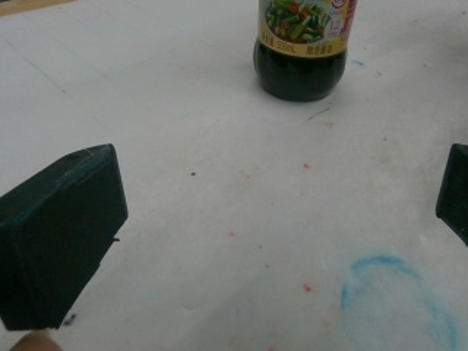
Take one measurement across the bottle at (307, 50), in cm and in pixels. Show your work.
Physical span ≈ 6.0 cm
Edge pixels: (255, 50), (345, 50)
Apparent span = 345 - 255 = 90 px
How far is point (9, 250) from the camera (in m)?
0.053
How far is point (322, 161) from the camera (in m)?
0.186
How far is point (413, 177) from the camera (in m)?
0.182
